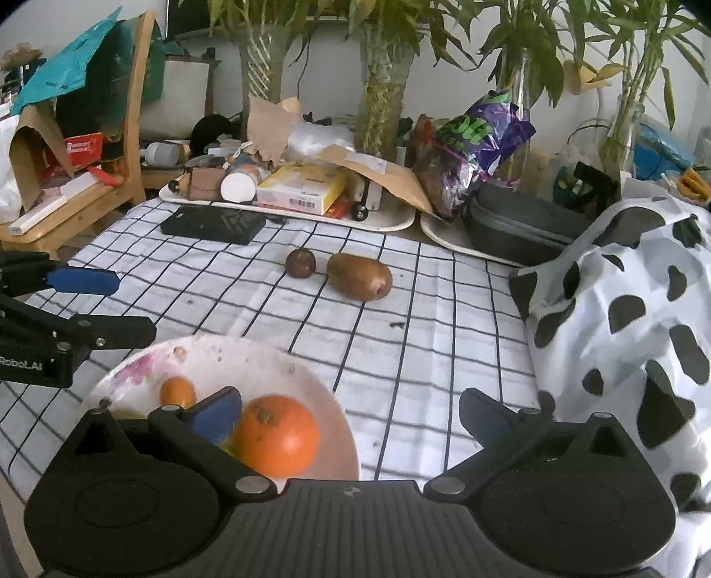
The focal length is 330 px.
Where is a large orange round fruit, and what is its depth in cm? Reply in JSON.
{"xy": [276, 436], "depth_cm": 16.5}
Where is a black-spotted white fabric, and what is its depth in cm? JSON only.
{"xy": [623, 311], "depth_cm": 24.5}
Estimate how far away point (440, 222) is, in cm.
44.8
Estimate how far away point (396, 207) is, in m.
0.485
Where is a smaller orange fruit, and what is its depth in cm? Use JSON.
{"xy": [177, 391], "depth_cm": 20.1}
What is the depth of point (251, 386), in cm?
23.5
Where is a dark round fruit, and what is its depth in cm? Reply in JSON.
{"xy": [300, 262], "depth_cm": 34.7}
